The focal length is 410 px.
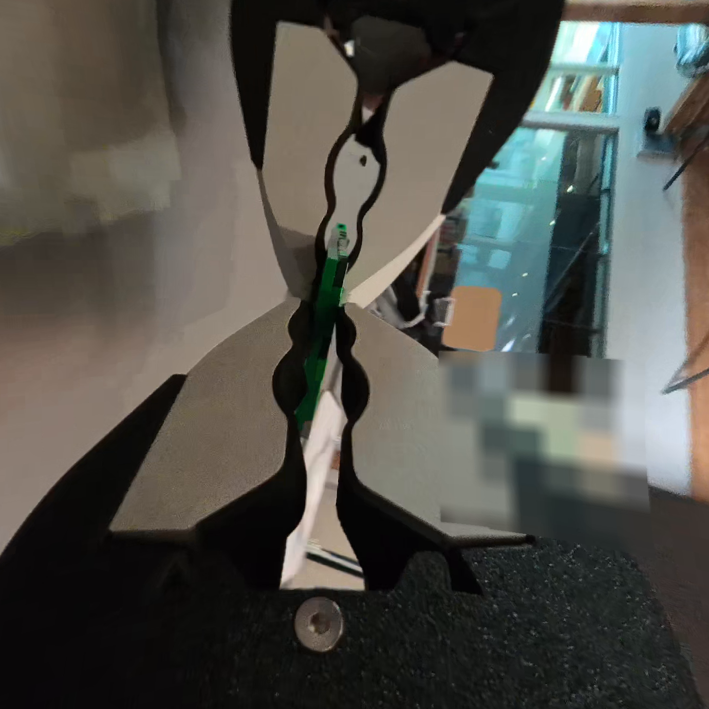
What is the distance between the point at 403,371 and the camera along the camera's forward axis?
0.097 meters

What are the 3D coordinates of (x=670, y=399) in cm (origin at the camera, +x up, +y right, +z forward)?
(-38.6, 276.9, 394.1)

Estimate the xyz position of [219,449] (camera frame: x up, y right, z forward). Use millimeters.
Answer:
(-17, -25, 75)

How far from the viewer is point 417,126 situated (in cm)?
12.1

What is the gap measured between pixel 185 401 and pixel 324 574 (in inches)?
149.53

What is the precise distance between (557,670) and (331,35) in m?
0.143

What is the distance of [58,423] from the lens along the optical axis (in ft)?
0.445

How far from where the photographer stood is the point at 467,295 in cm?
211.2

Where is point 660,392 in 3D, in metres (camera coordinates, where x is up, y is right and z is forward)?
(-0.327, 2.717, 3.982)

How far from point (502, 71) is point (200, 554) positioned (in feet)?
0.450

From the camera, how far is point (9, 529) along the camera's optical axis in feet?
0.416

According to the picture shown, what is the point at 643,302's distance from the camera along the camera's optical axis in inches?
170.45

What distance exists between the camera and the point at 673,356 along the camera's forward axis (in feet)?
13.405

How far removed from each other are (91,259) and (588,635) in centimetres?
15.7

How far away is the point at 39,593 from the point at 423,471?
0.059m

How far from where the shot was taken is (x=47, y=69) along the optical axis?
0.103 meters

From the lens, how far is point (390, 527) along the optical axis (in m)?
0.069
